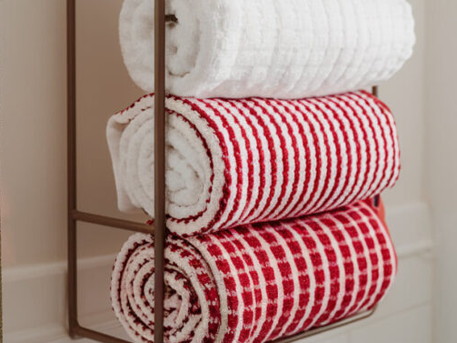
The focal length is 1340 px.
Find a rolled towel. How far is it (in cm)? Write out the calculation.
Location: (267, 34)
Opposite edges: (119, 31), (412, 37)
Size in the image = √((412 - 119)² + (37 - 31)²) = 293 px
Actual size ≈ 24.9 cm
Depth = focal length × actual size / size in the image = 1340 × 24.9 / 293 = 113.9 cm
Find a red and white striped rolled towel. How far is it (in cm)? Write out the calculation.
Location: (254, 156)
Opposite edges: (114, 167), (396, 147)
Size in the image = √((396 - 114)² + (167 - 147)²) = 283 px
Actual size ≈ 23.8 cm
Depth = focal length × actual size / size in the image = 1340 × 23.8 / 283 = 112.7 cm
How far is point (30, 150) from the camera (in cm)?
117.7
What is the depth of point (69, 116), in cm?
118.1
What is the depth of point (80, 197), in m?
1.223
